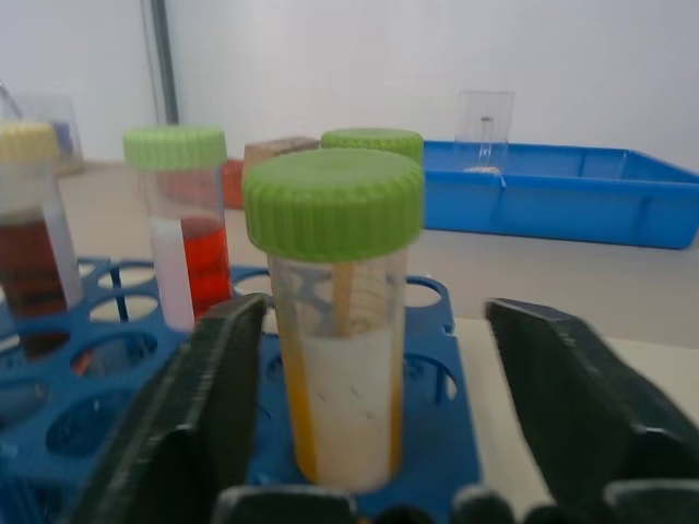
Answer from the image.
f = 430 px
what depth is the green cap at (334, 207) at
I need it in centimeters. 7.0 cm
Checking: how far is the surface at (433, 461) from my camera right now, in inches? 4.2 in
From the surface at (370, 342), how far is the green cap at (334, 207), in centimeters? 3.1 cm
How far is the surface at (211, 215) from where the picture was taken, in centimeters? 15.4 cm
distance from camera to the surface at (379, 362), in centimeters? 9.0 cm
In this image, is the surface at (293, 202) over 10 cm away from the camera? no
